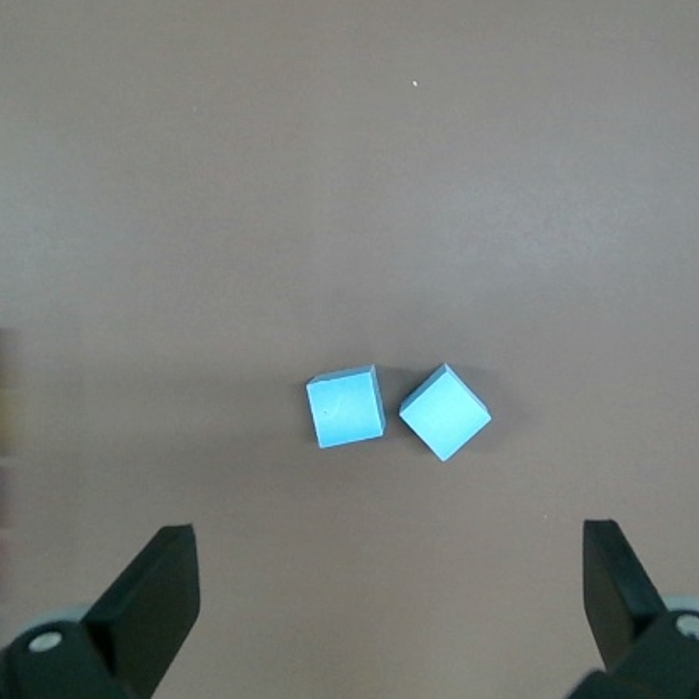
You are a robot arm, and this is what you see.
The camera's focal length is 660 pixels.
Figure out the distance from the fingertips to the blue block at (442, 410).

Something like 17.4 in.

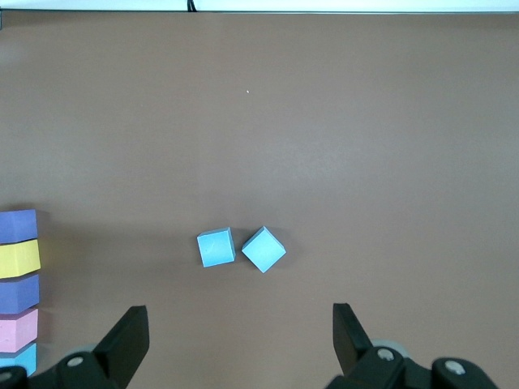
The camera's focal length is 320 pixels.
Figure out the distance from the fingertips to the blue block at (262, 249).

Something like 17.4 in.

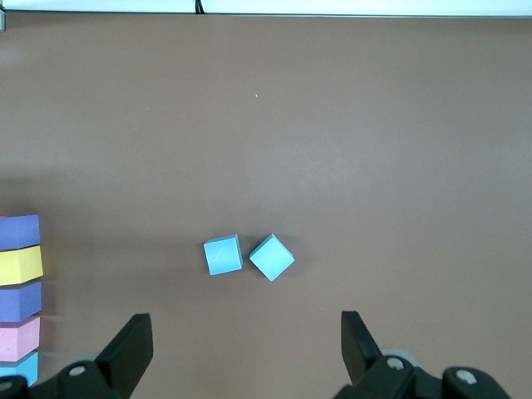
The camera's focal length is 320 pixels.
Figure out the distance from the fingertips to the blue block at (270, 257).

Something like 17.4 in.

